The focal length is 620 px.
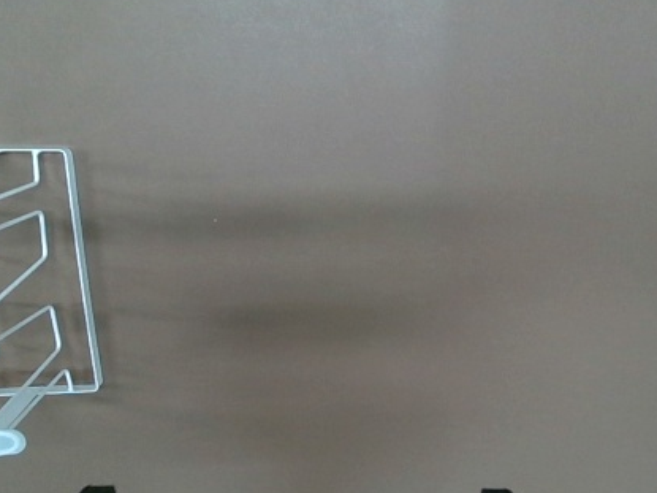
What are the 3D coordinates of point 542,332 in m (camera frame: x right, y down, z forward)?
(0.204, 0.082, 0.579)

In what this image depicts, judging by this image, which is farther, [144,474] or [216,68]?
[144,474]

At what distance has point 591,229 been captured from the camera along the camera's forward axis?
55.2 centimetres

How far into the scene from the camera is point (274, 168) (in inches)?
20.91

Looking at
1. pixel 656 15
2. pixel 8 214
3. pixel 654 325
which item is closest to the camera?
pixel 656 15

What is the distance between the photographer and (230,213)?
0.54 m

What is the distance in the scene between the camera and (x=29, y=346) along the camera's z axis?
0.57m

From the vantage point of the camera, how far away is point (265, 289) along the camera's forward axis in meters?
0.56

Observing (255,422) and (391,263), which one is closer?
(391,263)

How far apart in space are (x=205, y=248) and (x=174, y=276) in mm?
39

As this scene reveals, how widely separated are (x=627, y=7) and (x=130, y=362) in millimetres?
534

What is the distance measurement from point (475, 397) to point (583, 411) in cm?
11.2

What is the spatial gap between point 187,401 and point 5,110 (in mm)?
304

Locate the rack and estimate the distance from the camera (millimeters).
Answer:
(5, 289), 507 millimeters

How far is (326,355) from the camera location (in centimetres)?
58.1

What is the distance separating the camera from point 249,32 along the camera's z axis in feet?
1.64

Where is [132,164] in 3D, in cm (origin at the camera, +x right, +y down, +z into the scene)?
(-16.7, -7.0, 52.8)

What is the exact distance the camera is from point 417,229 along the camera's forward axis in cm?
54.8
